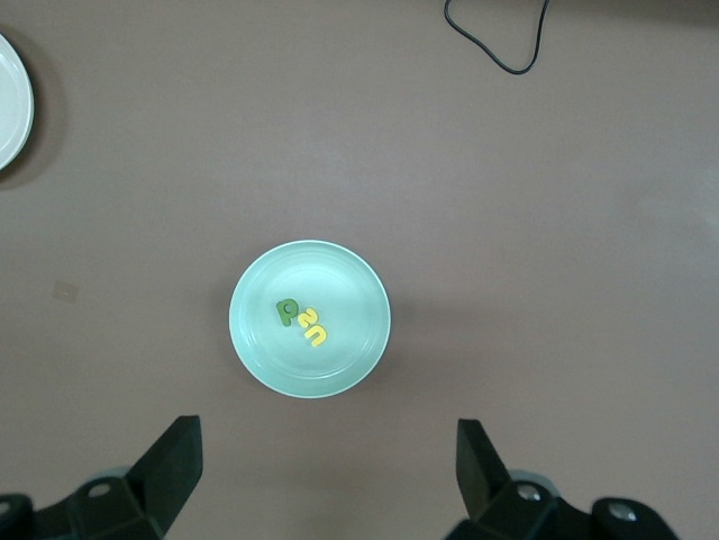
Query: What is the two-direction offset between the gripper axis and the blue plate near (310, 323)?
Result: 52 mm to the left; 52 mm down
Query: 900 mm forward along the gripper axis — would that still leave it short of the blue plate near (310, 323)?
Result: No
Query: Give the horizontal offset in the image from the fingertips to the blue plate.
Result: 52 mm to the left
